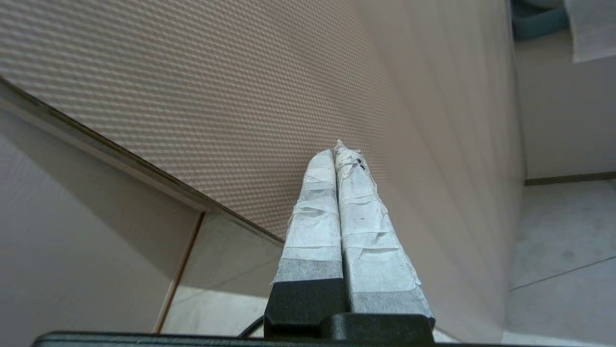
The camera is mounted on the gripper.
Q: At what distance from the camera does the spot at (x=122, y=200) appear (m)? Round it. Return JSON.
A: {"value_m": 1.23}
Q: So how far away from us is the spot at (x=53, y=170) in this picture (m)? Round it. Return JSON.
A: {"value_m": 1.05}
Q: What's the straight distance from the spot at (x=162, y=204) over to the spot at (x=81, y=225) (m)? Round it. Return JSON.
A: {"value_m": 0.32}
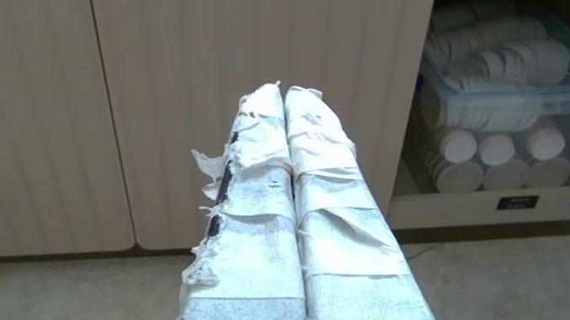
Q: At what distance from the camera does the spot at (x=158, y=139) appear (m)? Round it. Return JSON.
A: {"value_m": 0.78}
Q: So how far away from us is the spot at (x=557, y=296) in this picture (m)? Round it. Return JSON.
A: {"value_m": 0.95}
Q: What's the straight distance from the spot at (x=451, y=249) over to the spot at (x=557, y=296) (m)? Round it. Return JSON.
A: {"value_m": 0.18}
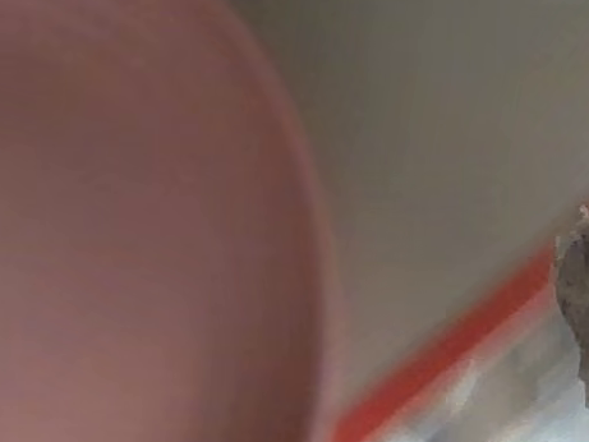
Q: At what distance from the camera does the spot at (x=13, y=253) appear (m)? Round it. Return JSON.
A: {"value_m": 0.18}
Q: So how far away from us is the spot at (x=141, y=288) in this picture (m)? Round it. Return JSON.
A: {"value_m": 0.17}
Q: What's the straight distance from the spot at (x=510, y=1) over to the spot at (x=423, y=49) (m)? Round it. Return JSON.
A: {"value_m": 0.02}
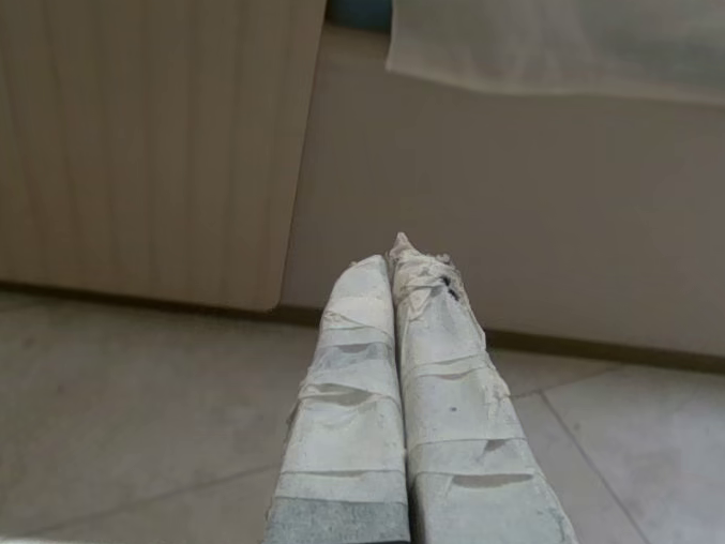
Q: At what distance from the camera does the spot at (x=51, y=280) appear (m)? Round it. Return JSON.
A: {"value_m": 0.90}
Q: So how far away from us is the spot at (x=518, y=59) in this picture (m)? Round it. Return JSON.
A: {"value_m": 0.72}
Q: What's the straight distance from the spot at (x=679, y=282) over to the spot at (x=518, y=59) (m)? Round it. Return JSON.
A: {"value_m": 0.41}
